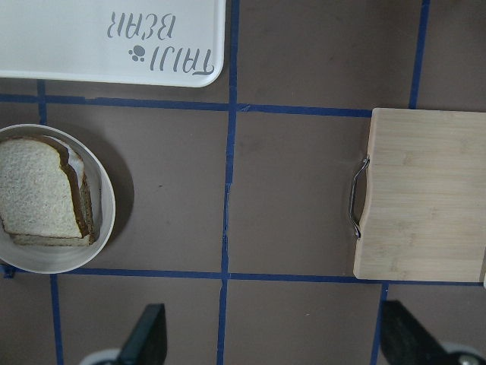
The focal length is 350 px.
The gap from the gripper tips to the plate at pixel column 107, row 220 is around 37 cm.
